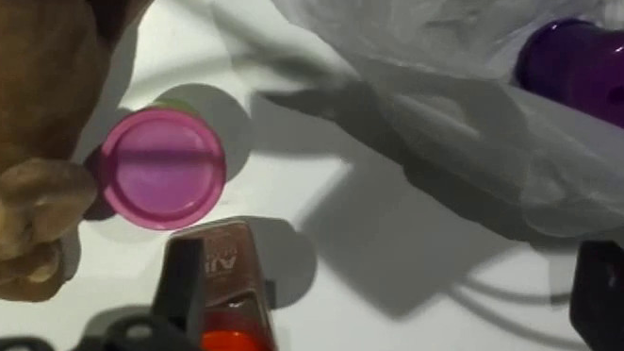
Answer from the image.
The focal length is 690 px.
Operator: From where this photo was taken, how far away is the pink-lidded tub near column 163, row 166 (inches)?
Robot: 10.8
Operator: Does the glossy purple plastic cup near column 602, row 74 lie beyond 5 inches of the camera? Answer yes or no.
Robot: yes
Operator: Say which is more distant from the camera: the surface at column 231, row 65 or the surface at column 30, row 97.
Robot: surface at column 231, row 65
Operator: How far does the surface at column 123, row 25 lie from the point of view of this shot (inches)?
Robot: 11.3
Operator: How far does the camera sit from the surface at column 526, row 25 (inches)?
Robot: 12.9
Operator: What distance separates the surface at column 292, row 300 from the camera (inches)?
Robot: 14.1
